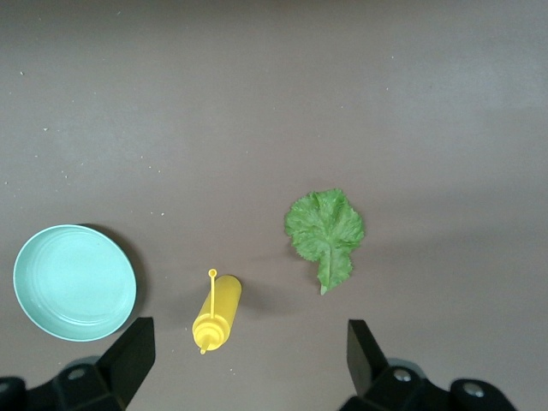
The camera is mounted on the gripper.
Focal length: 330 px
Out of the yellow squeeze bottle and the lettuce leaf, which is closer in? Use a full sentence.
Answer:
Of the yellow squeeze bottle and the lettuce leaf, the camera is closer to the yellow squeeze bottle.
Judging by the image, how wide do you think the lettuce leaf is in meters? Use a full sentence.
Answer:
The real-world width of the lettuce leaf is close to 0.113 m.
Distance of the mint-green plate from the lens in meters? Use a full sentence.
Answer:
Measured from the camera, the mint-green plate is 0.550 m away.
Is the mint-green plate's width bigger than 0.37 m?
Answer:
Nope.
